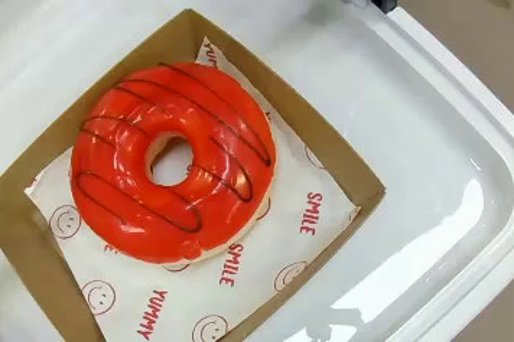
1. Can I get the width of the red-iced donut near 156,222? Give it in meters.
0.089 meters.
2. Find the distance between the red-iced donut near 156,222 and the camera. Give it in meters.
0.218 meters.
